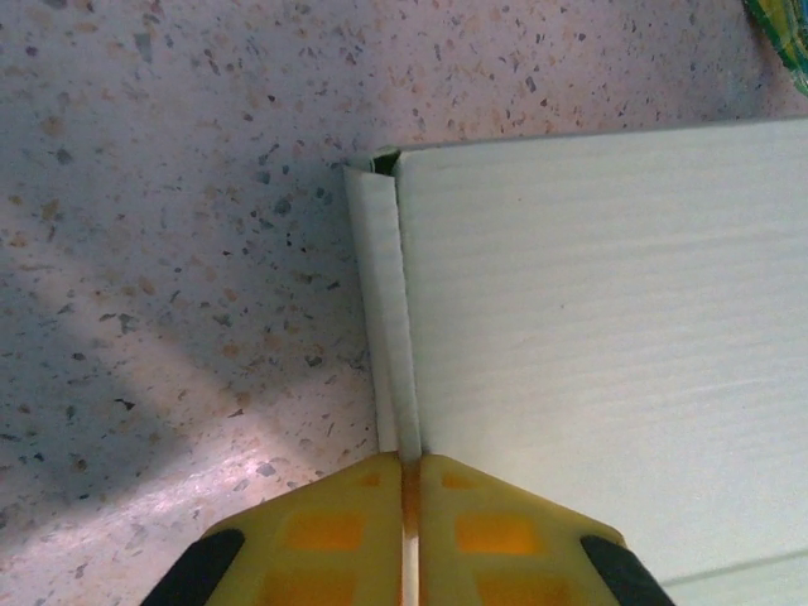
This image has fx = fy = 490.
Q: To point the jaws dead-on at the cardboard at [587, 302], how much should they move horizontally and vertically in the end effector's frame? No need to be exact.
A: right 3 centimetres, then up 3 centimetres
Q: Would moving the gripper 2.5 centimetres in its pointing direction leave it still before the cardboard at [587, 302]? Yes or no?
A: no
